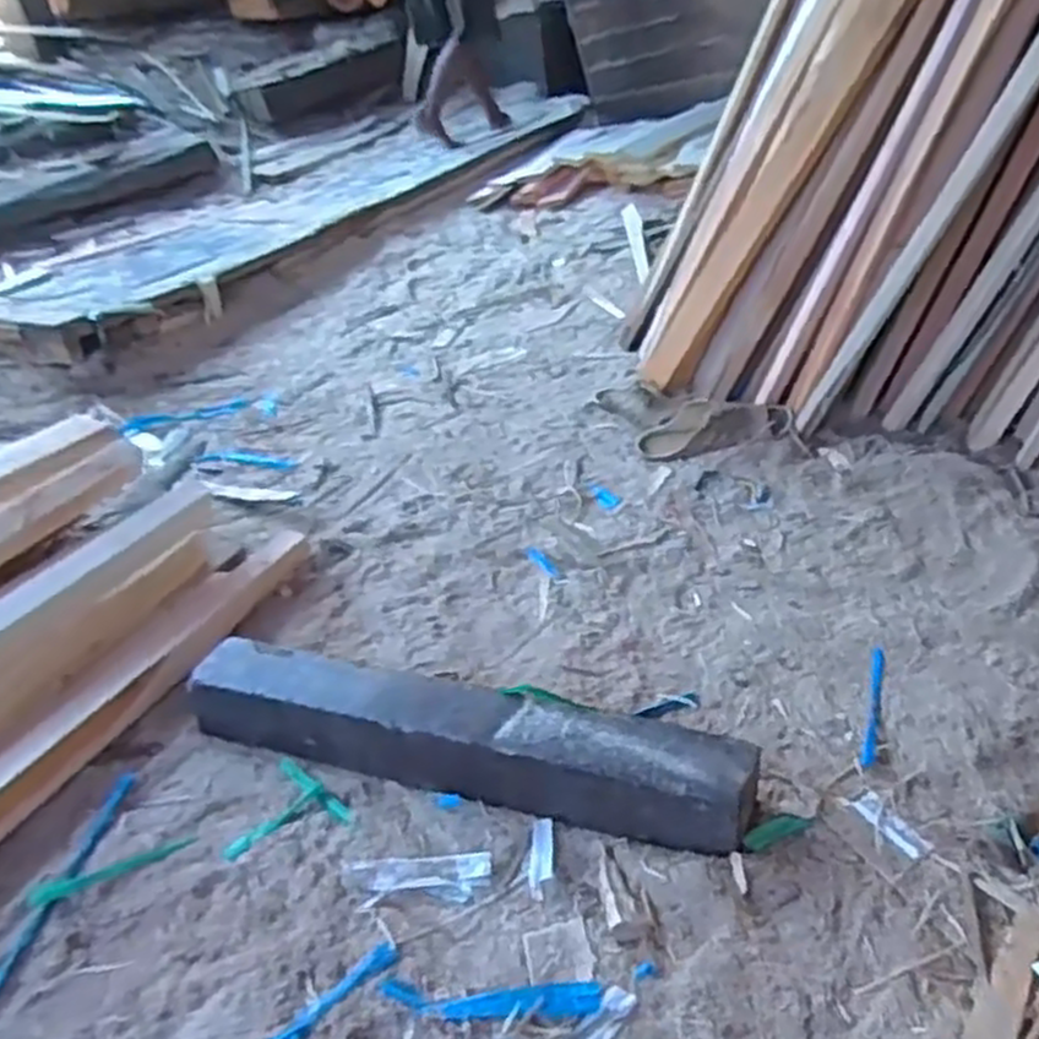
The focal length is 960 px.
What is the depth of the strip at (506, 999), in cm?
86.3
